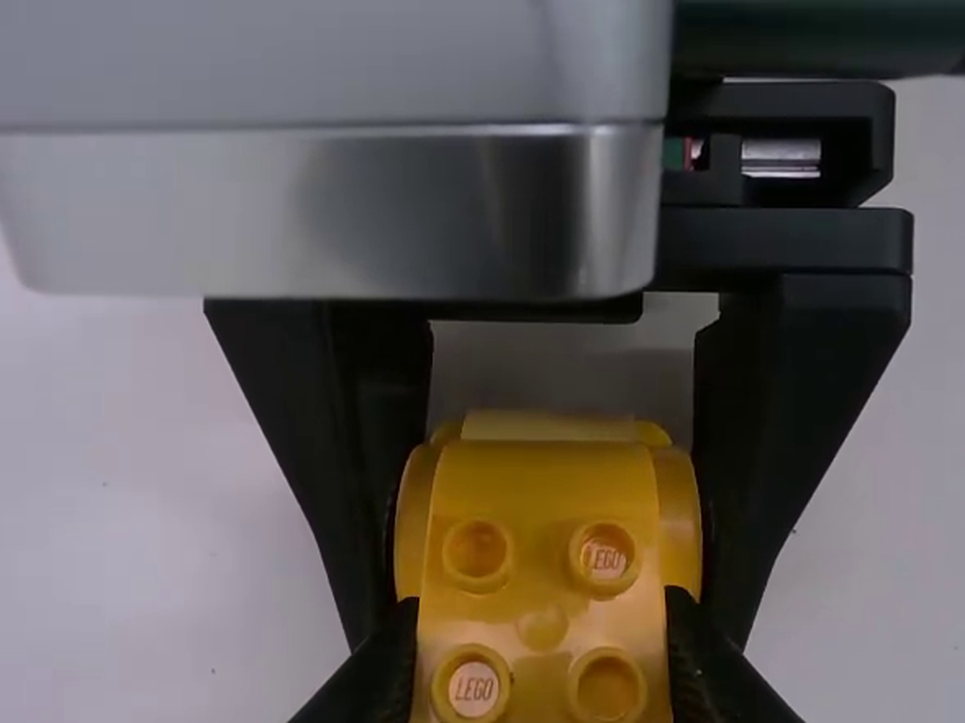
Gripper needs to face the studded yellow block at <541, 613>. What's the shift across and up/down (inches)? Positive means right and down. 0.0, -0.5
